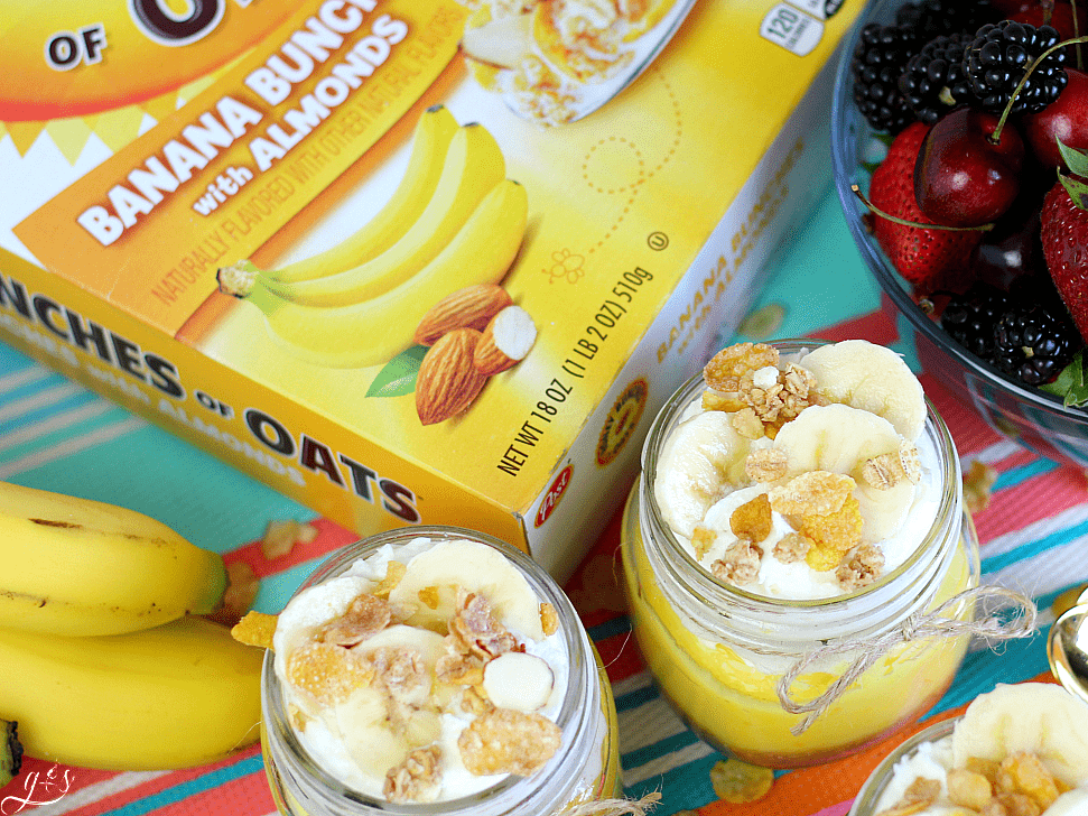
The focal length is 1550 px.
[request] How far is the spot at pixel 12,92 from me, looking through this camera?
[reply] Roughly 42.2 centimeters.
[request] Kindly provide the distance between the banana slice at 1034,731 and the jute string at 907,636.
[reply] Close to 3.4 centimeters.
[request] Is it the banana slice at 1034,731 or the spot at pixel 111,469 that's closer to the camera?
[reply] I'd say the banana slice at 1034,731.
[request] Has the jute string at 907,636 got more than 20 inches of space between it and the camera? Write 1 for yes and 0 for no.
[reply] 0
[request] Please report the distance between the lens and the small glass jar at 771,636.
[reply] 34.2 centimeters, roughly.
